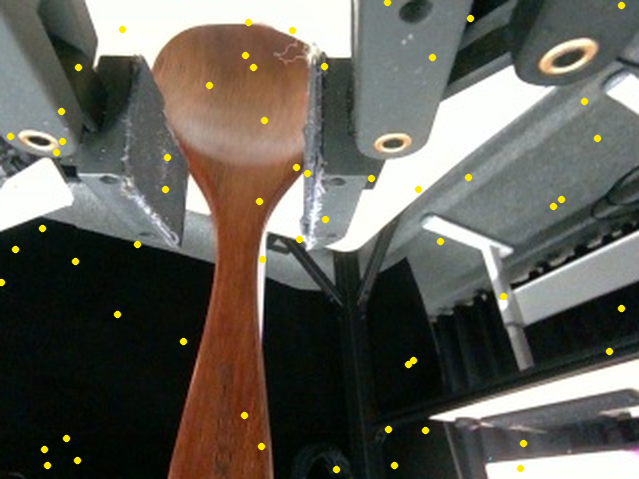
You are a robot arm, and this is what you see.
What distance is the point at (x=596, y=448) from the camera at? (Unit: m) 1.43 m
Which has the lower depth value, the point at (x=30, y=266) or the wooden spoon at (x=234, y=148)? the wooden spoon at (x=234, y=148)
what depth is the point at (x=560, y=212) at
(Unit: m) 1.91 m
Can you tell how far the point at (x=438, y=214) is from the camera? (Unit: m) 1.87 m
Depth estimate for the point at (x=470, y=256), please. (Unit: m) 2.17 m
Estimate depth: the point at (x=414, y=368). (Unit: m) 1.55 m
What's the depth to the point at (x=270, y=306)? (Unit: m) 1.75 m
